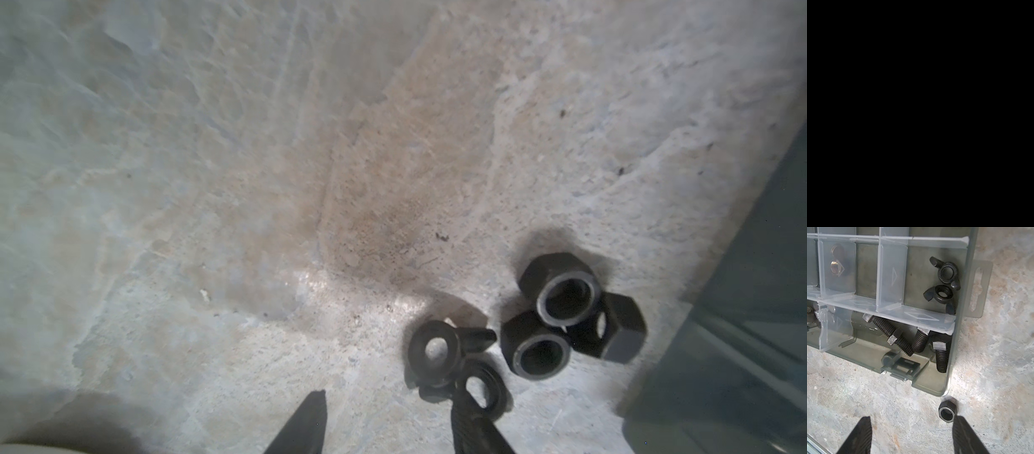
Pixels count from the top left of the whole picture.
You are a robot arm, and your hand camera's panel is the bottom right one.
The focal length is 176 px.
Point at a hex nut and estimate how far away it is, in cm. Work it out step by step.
Position in the image: (946, 410)
Endpoints: (942, 419), (952, 401)
Size in pixels = sqrt((952 - 942)^2 + (419 - 401)^2) = 21 px
Actual size: about 2.4 cm
Distance from the camera = focal length * actual size / size in pixels = 176 * 2.4 / 21 = 20.1 cm
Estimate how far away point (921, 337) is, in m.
0.196
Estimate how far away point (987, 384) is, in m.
0.197
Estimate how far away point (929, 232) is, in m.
0.185
